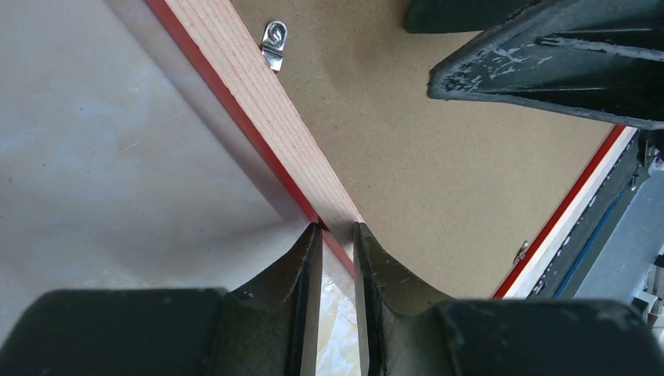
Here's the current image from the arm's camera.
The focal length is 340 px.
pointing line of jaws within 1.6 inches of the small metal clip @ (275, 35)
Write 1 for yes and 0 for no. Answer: 0
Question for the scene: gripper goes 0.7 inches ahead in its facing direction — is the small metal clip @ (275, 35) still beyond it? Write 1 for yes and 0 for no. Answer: 1
